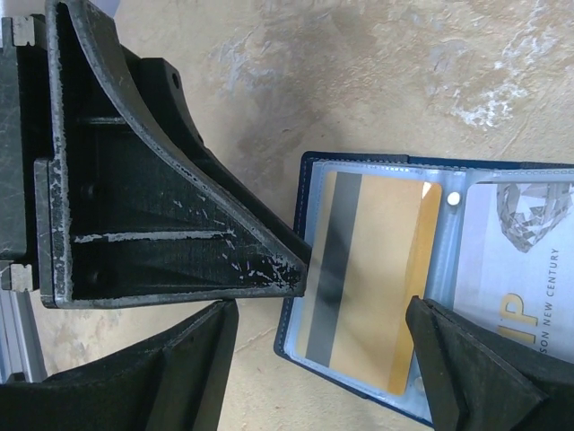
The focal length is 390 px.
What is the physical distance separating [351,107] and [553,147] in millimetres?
93

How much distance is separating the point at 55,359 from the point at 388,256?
1.267 feet

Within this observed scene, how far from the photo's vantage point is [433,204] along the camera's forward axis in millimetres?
146

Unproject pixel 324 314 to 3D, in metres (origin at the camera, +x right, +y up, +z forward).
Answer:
(0.017, -0.044, 0.173)

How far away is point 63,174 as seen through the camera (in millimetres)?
131

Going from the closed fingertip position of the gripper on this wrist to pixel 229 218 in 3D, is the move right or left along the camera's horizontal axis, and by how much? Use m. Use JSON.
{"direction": "left", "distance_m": 0.035}

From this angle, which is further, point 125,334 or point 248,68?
point 125,334

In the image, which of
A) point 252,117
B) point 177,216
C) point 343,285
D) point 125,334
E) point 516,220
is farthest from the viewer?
point 125,334

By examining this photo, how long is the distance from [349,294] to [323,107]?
0.10 metres

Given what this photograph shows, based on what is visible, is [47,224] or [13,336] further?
[13,336]

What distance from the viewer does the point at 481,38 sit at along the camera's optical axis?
0.15 metres

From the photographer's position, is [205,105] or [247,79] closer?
[247,79]

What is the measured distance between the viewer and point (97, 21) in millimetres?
135

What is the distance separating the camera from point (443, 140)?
6.07 inches

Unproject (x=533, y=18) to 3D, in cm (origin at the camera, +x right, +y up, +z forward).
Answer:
(9.2, 7.4, 13.6)

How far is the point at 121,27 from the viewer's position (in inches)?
15.30

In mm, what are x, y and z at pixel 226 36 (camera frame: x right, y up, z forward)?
(-40, 121, 269)

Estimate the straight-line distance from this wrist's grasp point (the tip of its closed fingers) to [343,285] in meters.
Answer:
0.02

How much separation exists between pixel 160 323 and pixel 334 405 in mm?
154

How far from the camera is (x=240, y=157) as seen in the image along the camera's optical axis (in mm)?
242

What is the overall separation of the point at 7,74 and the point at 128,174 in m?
0.04

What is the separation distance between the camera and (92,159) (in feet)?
0.47

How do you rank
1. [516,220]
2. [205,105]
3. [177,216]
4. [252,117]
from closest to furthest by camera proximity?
[516,220] < [177,216] < [252,117] < [205,105]

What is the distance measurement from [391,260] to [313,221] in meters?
0.05

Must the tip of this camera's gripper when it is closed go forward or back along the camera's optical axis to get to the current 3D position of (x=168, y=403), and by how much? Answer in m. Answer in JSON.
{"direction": "back", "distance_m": 0.059}

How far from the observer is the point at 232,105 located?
0.834 feet

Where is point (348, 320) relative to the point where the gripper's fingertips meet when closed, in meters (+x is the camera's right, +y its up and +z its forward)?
(0.012, -0.017, 0.017)
